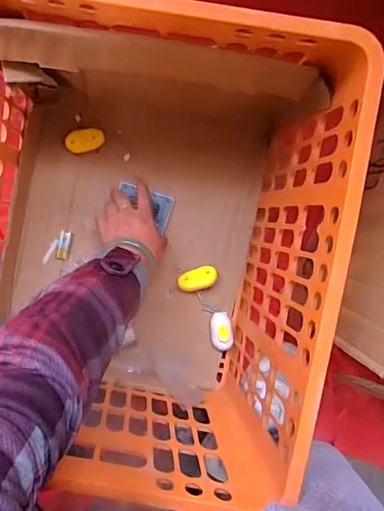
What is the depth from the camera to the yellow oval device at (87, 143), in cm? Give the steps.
Opposite edges: (64, 145), (105, 136)
Physical span across the view ≈ 6.3 cm
Apparent span = √((105 − 64)² + (145 − 136)²) = 42 px
Focal length ≈ 420 px
Distance = focal length × physical span ÷ apparent span = 420 × 6.3 ÷ 42 = 63.0 cm
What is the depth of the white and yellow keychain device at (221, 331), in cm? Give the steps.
Opposite edges: (217, 310), (224, 352)
Physical span across the view ≈ 6.6 cm
Apparent span = √((224 − 217)² + (352 − 310)²) = 43 px
Distance = focal length × physical span ÷ apparent span = 420 × 6.6 ÷ 43 = 64.5 cm
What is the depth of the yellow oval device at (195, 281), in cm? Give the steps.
Opposite edges: (177, 287), (218, 273)
Physical span across the view ≈ 6.6 cm
Apparent span = √((218 − 177)² + (287 − 273)²) = 43 px
Distance = focal length × physical span ÷ apparent span = 420 × 6.6 ÷ 43 = 64.5 cm
